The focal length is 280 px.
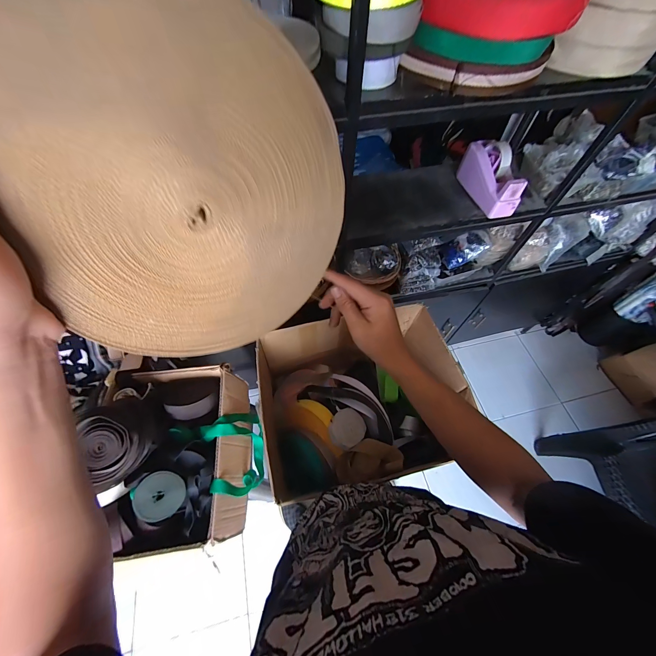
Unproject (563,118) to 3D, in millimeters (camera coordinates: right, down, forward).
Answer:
(1055, -938, 1264)

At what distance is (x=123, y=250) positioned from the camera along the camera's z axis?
0.612 feet

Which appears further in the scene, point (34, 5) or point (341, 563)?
point (341, 563)

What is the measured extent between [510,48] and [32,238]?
2.090ft

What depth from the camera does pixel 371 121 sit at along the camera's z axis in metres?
0.455

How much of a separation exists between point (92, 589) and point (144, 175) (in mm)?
309

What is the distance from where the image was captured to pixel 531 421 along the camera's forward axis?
4.765ft

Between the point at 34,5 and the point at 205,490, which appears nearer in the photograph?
the point at 34,5

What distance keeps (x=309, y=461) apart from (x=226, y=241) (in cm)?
59.1

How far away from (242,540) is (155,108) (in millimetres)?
1437

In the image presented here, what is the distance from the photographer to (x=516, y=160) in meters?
0.830

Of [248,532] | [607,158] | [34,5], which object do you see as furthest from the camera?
[248,532]

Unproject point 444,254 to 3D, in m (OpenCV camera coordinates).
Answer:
(0.381, -0.238, 0.920)

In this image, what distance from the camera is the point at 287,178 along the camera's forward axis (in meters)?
0.207

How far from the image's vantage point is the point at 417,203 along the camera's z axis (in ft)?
2.439

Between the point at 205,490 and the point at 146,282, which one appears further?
the point at 205,490

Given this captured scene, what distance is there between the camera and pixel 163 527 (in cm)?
57.4

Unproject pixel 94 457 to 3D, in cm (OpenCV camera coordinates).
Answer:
(-41.5, 23.0, 50.0)

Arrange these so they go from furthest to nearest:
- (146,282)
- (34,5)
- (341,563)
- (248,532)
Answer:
(248,532) → (341,563) → (146,282) → (34,5)

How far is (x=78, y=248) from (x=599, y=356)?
211.7 cm

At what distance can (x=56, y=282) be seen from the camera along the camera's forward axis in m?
0.176

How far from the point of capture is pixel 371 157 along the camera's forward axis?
2.301m

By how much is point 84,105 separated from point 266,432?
0.527 metres
